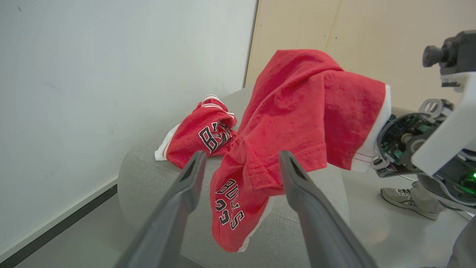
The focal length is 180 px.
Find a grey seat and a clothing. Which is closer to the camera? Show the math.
Grey seat: at (147, 175), depth ~ 40.2 cm
Clothing: at (203, 133), depth ~ 36.3 cm
Depths: 36.3 < 40.2
Answer: clothing
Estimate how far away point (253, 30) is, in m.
1.37
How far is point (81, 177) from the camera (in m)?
0.56
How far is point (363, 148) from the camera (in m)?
0.16
